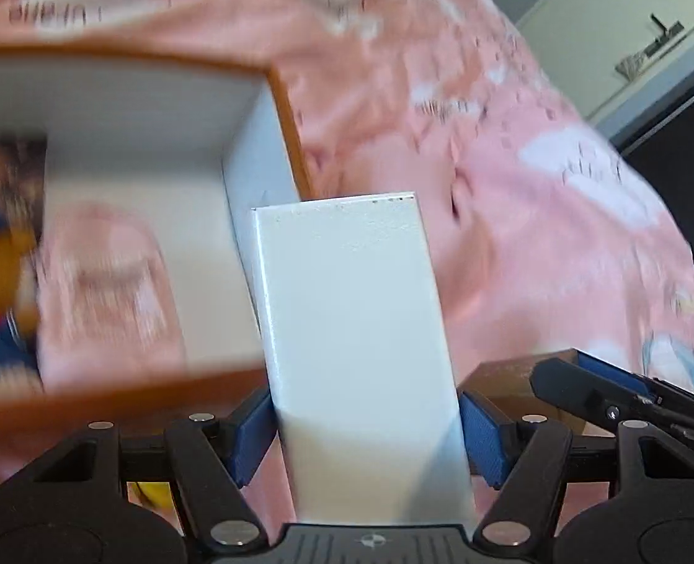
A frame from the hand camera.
Is the surface at (572, 241) less than 6.2 in away from where the picture was taken? Format: JSON Answer: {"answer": false}
Give an estimate of the distance between the surface at (572, 241) and the surface at (429, 68). (Unit: inches) Format: JSON Answer: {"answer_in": 18.8}
Say whether the surface at (192, 82) sits closer to the lens than the surface at (663, 142) does. Format: JSON Answer: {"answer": true}
Does the surface at (69, 447) or the surface at (429, 68) sit farther from the camera? Format: JSON Answer: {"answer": "surface at (429, 68)"}
